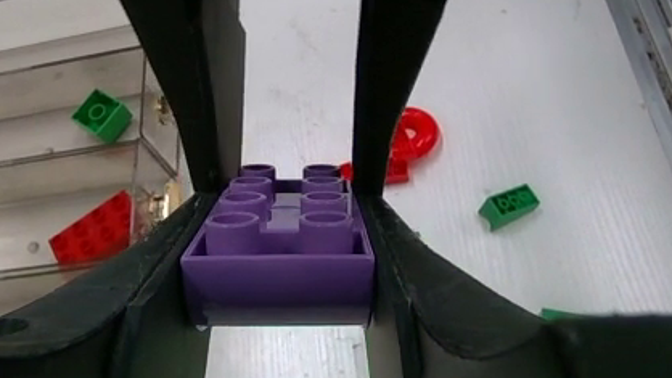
Prompt: If the arm carries something sideways from the green brick at (103,115) to the purple brick at (264,264), which direction does it move across the picture, right or left?
Response: Right

Prompt: Suppose both were swapped for identical balls at the same spots. Which ball would appear tinier, the green brick at (103,115) or the purple brick at (264,264)?
Response: The green brick

Prompt: Would shifting the purple brick at (264,264) to the right, in the camera's view, reduce its clearance from the green brick at (103,115)?
Response: No

